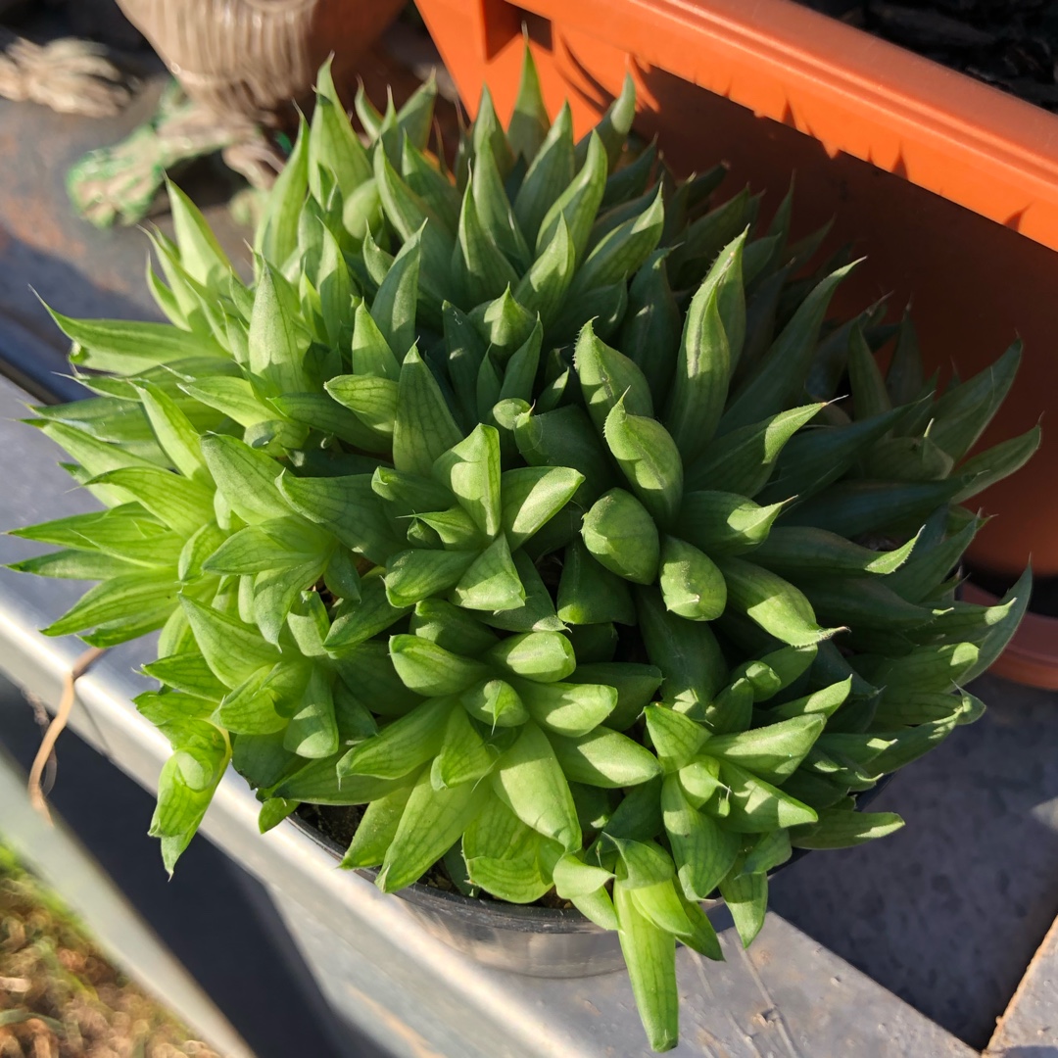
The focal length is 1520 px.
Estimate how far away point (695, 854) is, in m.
0.30
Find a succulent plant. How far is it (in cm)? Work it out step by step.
Location: (534, 525)
Opposite edges: (61, 325), (979, 702)
Size in pixels = √((979 − 61)² + (702 − 325)²) = 992 px
True size ≈ 21.0 cm
Depth = focal length × true size / size in pixels = 1520 × 21.0 / 992 = 32.2 cm
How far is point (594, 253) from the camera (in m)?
0.35
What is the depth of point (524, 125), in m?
0.39
